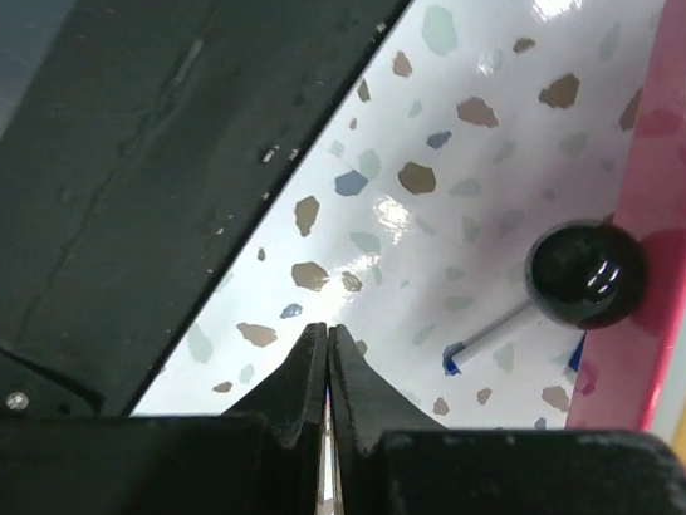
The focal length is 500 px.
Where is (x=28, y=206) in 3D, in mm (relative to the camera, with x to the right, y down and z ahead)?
(-145, -24, 224)

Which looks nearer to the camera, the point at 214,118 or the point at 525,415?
the point at 214,118

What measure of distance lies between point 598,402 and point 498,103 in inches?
5.78

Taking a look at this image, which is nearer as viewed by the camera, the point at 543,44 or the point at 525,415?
the point at 543,44

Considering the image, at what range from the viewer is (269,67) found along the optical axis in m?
0.220

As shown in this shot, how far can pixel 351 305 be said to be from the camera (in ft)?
0.829

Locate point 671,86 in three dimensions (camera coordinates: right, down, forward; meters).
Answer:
(0.082, -0.043, 0.126)

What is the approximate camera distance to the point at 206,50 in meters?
0.216

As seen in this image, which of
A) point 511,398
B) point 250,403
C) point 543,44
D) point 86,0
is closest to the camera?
point 250,403

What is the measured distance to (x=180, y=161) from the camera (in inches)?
8.89

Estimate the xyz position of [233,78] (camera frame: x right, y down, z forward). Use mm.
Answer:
(-49, -79, 220)

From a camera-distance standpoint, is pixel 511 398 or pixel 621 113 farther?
pixel 511 398

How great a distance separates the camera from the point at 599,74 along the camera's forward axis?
0.773ft

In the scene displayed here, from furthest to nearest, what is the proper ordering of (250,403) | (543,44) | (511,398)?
(511,398)
(543,44)
(250,403)

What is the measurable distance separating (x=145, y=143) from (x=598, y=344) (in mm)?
198

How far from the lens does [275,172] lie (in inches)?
9.17

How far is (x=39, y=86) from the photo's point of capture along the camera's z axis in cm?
21.3

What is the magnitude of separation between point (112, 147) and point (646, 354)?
0.217 metres

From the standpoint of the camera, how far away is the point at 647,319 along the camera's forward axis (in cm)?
12.1

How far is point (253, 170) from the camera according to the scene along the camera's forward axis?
0.231 m

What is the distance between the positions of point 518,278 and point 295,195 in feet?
0.397

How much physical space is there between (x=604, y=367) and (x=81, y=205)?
0.725 ft

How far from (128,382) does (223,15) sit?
0.183m
